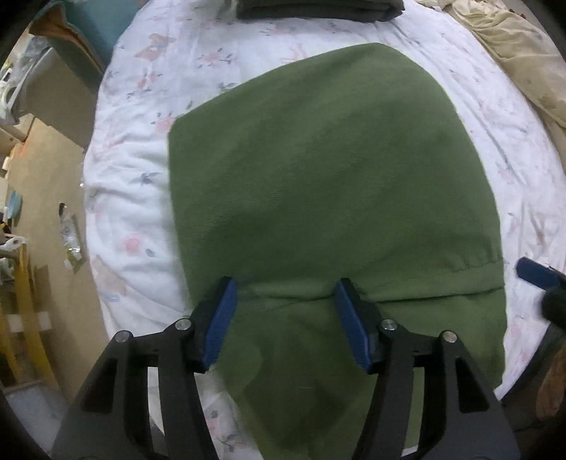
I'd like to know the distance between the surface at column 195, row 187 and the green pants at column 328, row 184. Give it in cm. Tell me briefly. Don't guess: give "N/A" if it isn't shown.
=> ~8.0 centimeters
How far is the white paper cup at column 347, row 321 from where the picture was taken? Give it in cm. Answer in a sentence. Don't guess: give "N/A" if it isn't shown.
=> N/A
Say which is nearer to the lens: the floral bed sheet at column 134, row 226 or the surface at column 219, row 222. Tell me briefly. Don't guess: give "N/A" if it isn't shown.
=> The surface at column 219, row 222, it seems.
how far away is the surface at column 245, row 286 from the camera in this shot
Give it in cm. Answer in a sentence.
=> The camera is 12.5 centimeters from the surface at column 245, row 286.
